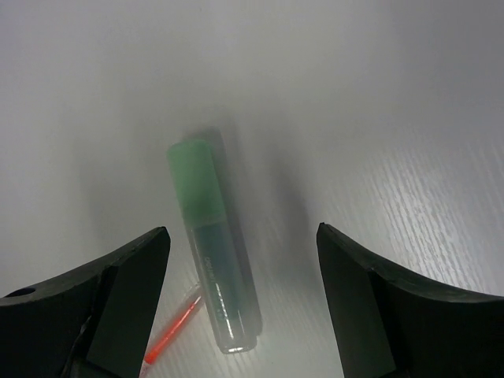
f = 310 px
Could you tell me whether the green marker would fit into a gap 10 millimeters wide? Reply YES or NO. NO
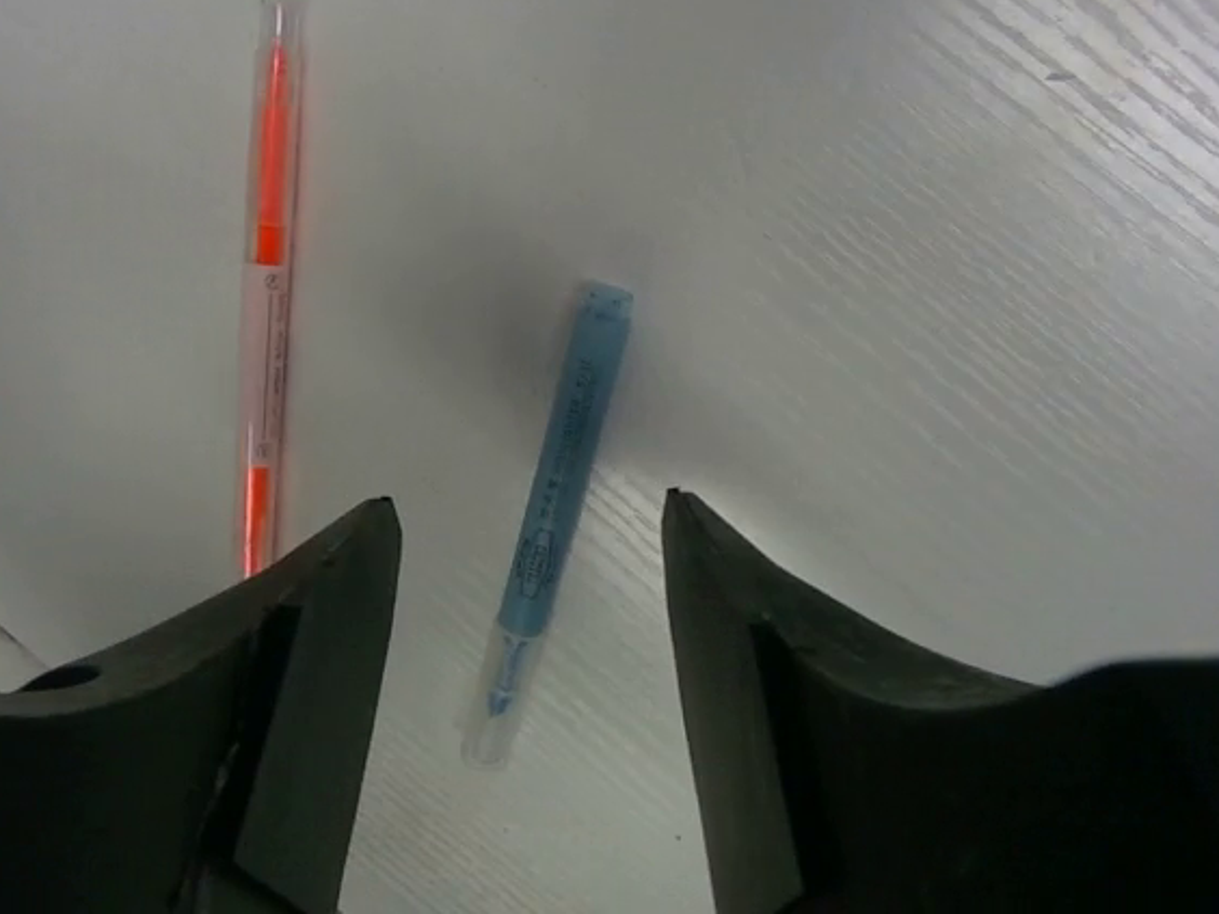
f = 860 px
Could you tell me whether the blue pen at <550, 517> would fit into a gap 30 millimeters wide? Reply YES or NO. YES
